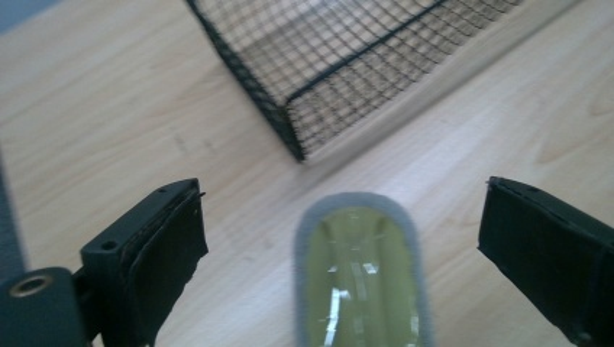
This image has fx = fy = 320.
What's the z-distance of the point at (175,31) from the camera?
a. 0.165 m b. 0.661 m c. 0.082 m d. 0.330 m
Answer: d.
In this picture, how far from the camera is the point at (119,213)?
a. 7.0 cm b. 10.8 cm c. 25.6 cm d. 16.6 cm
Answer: c.
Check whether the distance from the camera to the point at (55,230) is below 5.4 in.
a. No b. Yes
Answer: a.
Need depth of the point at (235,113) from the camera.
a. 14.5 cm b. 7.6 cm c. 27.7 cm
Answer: c.
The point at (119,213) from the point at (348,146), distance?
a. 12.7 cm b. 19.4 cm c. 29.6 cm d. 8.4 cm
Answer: b.
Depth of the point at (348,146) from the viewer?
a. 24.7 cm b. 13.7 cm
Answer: a.
